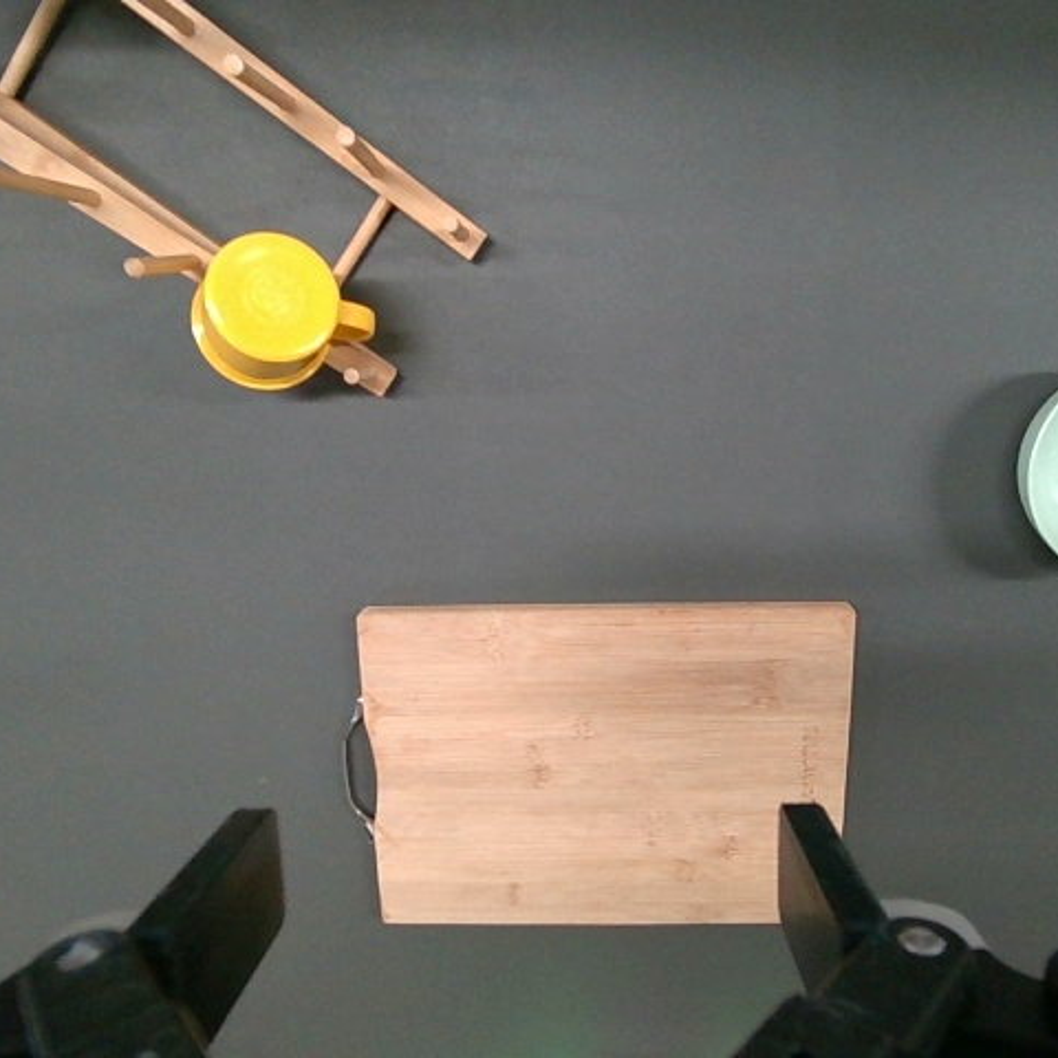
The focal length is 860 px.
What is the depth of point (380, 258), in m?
0.529
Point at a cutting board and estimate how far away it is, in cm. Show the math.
Location: (587, 765)
Edge pixels: (375, 763), (845, 763)
Span in pixels = 845 - 375 = 470 px
Actual span ≈ 32.4 cm
Depth = focal length * actual span / span in pixels = 860 * 32.4 / 470 = 59.3 cm
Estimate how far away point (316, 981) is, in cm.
64.5
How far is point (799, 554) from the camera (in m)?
0.566
